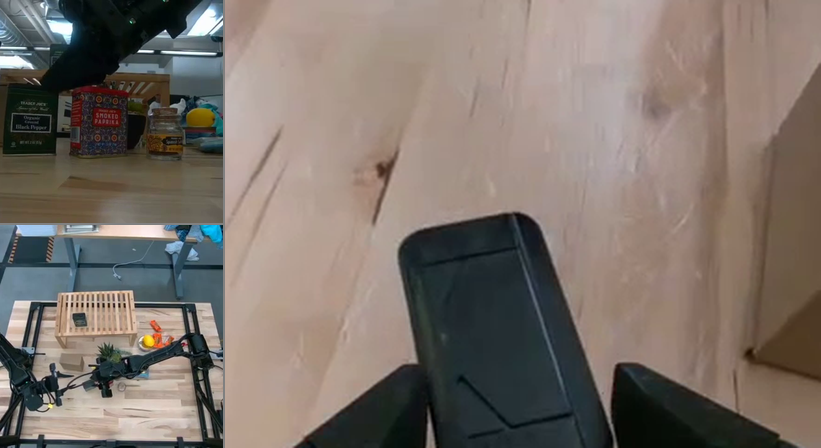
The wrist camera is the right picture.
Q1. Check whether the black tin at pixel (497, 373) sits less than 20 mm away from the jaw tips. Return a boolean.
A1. True

